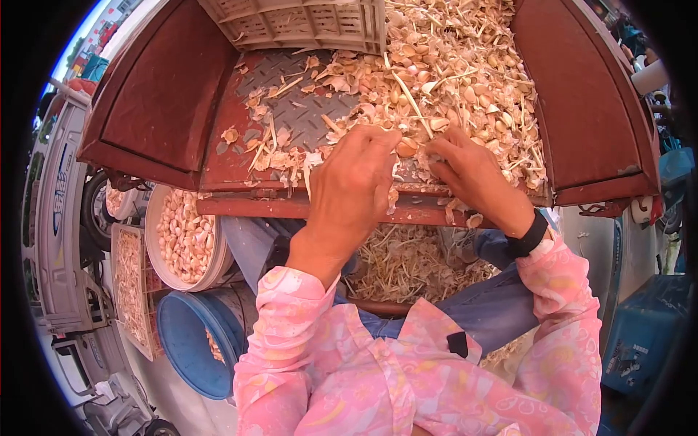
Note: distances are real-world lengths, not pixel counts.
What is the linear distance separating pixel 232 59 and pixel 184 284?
53.2 cm

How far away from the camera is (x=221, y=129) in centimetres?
31.2

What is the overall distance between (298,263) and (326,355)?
213 millimetres

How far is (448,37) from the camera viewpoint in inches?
10.01

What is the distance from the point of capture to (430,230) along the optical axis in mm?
668

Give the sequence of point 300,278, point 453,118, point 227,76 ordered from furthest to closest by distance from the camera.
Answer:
point 227,76 → point 453,118 → point 300,278

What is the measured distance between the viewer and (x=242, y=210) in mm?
303

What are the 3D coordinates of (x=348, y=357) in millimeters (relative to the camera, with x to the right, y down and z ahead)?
(-17, 203, 295)

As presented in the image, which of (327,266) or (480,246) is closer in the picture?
(327,266)

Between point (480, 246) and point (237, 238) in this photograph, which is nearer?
point (237, 238)

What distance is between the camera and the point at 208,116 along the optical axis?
284mm

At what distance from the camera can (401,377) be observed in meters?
0.204

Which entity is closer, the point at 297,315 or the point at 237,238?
the point at 297,315

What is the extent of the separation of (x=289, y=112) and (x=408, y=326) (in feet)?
1.308

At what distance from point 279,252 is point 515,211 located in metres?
0.271

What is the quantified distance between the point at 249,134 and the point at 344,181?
24.8 centimetres

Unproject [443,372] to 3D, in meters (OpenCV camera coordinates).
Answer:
(0.095, 0.166, 0.197)

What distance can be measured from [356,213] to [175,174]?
0.953 ft

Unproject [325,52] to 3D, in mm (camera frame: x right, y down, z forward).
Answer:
(-62, -314, 317)

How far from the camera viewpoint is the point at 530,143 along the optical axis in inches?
11.14

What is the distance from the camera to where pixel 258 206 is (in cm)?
30.3

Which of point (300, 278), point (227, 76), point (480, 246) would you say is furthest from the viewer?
point (480, 246)

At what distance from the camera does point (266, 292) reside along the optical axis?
0.670 feet
